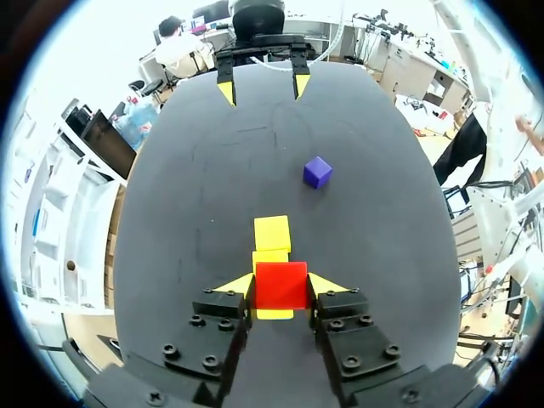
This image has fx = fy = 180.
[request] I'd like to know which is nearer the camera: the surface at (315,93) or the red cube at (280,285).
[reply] The red cube at (280,285)
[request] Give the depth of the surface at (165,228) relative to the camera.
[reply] 10.2 inches
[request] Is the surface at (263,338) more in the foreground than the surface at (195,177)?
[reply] Yes
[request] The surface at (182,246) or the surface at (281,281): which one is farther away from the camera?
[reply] The surface at (182,246)
